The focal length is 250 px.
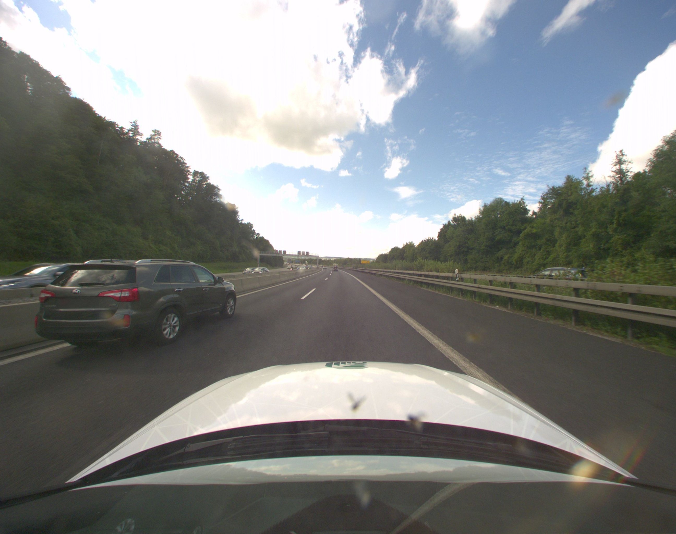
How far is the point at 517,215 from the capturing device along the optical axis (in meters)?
41.0

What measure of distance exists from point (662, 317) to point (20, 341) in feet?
31.7

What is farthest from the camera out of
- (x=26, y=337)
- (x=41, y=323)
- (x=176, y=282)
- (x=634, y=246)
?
(x=634, y=246)

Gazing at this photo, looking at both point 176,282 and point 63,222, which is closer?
point 176,282

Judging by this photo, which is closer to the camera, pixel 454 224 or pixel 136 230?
pixel 136 230

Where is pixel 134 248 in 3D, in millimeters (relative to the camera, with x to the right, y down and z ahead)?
(-43612, -3537, 53018)

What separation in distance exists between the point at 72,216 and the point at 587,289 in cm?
6338

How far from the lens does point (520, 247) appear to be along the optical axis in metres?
38.3

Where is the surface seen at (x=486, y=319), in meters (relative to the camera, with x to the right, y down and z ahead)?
(4.08, 1.50, 7.16)

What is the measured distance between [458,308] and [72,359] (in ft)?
31.3

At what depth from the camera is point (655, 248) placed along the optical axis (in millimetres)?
21420

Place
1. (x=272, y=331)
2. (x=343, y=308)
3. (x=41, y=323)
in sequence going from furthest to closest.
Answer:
(x=343, y=308), (x=272, y=331), (x=41, y=323)

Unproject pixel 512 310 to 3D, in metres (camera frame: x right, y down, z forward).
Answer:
(5.93, 1.56, 8.82)

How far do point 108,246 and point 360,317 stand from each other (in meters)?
60.2

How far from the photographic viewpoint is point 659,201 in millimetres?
20788

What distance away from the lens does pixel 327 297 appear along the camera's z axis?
1241 centimetres

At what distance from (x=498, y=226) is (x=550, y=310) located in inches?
1621

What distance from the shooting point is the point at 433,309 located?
8.88 meters

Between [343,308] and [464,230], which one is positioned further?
[464,230]

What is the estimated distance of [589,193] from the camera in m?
28.9

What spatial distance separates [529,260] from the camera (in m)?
36.0

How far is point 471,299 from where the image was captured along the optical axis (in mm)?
11661

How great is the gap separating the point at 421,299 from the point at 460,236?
47912 millimetres
